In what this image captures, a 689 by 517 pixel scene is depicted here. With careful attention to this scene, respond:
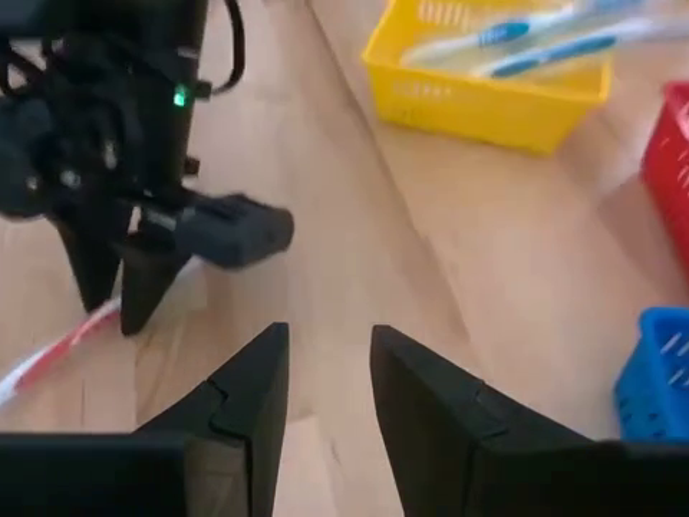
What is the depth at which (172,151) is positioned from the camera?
0.217 meters

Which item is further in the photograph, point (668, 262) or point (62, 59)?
point (668, 262)

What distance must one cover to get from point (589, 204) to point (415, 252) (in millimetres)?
120

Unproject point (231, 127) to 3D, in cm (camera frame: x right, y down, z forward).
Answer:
(-9.1, -10.6, 36.8)

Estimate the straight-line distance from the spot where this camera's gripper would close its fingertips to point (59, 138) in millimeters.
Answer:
145

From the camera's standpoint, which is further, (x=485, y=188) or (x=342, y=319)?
(x=485, y=188)

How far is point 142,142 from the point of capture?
201mm

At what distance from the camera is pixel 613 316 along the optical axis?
273mm

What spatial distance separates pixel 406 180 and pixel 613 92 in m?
0.188

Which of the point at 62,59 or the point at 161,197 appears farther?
the point at 161,197

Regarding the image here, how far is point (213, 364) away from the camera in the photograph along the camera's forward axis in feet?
0.834

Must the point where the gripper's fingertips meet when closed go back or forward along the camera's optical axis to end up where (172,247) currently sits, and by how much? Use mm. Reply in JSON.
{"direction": "forward", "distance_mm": 119}

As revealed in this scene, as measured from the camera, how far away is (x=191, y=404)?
2.55 inches

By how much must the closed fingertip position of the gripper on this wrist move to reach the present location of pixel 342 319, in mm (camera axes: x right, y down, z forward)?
(-1, 16, 161)

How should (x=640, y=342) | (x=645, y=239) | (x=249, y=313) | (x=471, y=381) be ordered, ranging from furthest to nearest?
1. (x=645, y=239)
2. (x=249, y=313)
3. (x=640, y=342)
4. (x=471, y=381)

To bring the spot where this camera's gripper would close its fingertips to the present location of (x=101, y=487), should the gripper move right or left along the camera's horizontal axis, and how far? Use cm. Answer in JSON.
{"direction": "left", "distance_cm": 1.7}

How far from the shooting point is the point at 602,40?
307 millimetres

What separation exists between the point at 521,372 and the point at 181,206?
0.639 ft

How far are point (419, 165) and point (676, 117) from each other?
14.7cm

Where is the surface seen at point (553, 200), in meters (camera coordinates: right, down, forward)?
(0.136, -0.038, 0.321)

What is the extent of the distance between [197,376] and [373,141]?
0.212 m

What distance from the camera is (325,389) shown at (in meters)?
0.247

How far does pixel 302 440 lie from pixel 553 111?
0.815ft

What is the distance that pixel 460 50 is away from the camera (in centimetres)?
35.1

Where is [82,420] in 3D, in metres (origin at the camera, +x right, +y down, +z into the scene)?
(-0.141, 0.087, 0.235)

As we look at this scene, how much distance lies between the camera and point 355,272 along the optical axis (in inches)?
11.40

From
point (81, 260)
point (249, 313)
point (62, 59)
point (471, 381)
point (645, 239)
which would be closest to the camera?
point (471, 381)
